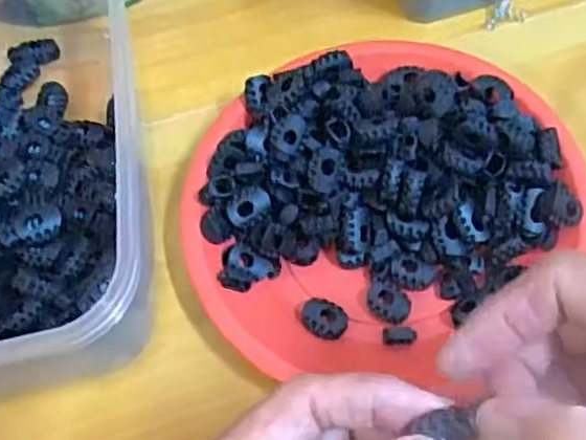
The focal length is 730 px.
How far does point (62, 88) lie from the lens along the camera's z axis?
428mm

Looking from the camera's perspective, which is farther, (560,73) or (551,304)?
(560,73)

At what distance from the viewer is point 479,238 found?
344 mm

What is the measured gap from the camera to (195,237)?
0.353m

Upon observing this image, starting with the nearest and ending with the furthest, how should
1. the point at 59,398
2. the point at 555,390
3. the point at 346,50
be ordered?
the point at 555,390 → the point at 59,398 → the point at 346,50

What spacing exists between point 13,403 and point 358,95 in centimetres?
21.9

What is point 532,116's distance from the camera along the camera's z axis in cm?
36.9

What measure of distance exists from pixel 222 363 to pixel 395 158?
0.426 feet

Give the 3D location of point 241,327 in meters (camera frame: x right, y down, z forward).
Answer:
(-0.024, 0.049, 0.338)

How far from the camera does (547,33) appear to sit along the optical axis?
1.394 feet

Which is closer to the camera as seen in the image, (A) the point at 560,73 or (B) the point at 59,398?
(B) the point at 59,398

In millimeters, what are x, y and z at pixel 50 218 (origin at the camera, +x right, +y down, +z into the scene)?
(-116, -1, 356)

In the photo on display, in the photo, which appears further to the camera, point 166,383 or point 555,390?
point 166,383

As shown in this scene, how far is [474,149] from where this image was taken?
345 millimetres

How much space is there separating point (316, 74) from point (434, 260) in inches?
4.57

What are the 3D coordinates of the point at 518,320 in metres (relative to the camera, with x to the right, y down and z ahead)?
(0.066, 0.029, 0.211)

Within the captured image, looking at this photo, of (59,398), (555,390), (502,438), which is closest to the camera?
(502,438)

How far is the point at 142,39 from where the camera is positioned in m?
0.451

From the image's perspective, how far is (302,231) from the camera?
359 mm

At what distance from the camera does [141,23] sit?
1.501 ft

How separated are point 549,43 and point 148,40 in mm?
242

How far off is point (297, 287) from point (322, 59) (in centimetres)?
12.2

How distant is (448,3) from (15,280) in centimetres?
28.8
